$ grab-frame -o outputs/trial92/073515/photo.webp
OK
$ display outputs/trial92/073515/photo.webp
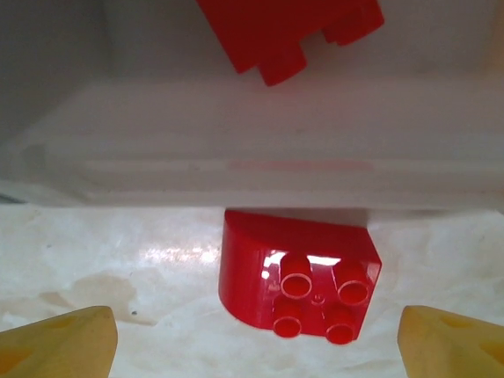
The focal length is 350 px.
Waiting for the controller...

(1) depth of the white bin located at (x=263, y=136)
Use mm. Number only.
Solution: 99
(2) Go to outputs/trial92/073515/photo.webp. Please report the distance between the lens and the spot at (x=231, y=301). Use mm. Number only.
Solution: 112
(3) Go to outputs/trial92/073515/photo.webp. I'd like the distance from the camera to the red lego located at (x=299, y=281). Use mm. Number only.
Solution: 100
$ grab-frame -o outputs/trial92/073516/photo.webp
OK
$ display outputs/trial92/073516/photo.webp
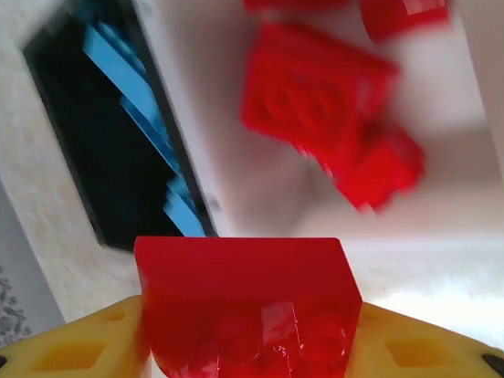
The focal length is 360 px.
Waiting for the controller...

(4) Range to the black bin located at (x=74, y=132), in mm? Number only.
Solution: 235
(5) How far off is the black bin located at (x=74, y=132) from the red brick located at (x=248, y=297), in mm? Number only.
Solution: 211
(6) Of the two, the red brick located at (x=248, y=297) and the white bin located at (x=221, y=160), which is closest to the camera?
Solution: red brick
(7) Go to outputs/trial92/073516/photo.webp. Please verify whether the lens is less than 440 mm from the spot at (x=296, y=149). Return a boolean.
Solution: true
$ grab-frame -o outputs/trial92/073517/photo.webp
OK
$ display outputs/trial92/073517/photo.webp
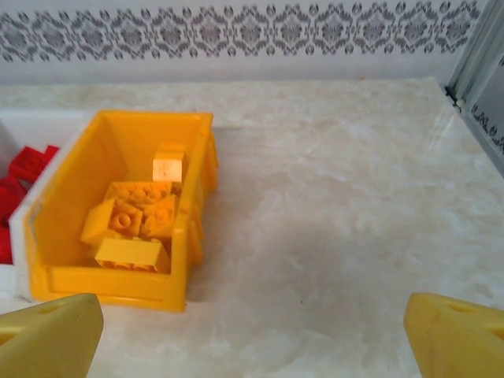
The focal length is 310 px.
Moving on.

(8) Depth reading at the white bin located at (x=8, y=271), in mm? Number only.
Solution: 235
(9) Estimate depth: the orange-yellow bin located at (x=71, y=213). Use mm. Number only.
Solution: 266
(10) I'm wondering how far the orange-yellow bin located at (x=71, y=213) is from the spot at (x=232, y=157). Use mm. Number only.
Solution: 185
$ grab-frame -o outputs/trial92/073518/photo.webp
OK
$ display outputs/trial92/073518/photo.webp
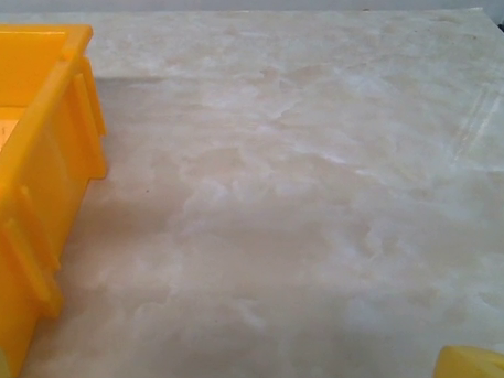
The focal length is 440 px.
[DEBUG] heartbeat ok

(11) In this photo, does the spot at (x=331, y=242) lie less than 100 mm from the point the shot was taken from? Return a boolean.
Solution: false
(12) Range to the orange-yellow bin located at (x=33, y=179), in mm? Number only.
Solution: 160
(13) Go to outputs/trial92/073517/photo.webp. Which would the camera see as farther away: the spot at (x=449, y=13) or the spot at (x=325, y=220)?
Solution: spot at (x=449, y=13)
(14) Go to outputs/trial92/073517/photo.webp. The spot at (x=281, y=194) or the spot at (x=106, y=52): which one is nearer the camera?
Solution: spot at (x=281, y=194)
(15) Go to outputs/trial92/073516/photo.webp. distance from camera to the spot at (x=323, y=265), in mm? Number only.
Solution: 78
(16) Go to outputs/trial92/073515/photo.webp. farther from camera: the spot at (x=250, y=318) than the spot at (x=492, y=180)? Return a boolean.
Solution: true
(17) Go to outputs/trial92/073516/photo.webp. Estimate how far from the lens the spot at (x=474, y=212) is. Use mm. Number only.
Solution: 174
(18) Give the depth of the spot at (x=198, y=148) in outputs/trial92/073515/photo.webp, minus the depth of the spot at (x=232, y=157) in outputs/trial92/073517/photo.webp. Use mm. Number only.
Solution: -279
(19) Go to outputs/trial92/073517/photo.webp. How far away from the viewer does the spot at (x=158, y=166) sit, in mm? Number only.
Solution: 328
